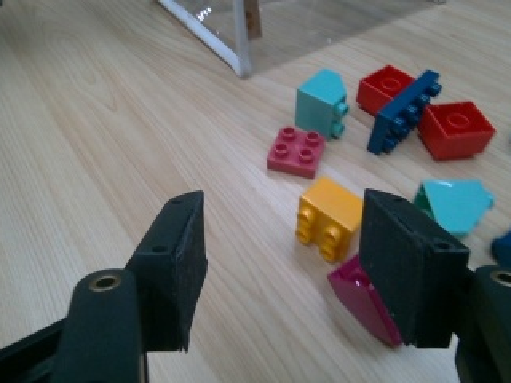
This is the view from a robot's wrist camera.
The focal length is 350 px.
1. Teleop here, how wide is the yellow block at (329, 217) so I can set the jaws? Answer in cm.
3.2
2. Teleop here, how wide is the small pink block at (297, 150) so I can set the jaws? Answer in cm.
3.2
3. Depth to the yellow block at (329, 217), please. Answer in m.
0.166
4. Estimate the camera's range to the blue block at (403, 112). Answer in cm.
21.4
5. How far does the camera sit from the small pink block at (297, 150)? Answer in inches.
8.8
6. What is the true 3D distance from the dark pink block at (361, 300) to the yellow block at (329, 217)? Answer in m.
0.040
